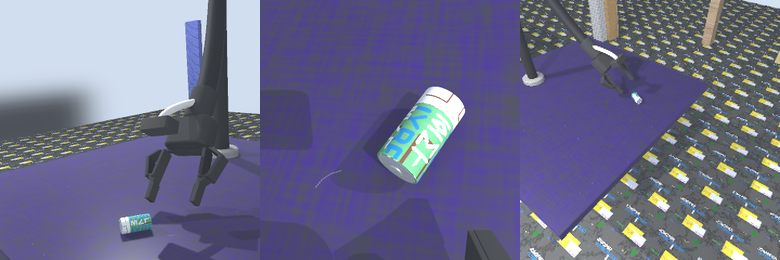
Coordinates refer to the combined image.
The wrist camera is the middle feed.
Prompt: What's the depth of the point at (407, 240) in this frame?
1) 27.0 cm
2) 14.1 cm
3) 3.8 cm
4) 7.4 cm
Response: 2

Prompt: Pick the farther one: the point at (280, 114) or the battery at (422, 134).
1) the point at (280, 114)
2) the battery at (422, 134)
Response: 1

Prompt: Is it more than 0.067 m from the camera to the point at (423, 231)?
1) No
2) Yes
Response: 2

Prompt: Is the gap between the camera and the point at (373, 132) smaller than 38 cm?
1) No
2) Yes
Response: 2

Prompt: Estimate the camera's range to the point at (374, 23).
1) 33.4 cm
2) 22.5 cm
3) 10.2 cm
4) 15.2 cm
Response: 2

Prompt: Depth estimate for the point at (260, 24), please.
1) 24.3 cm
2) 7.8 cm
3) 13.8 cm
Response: 1

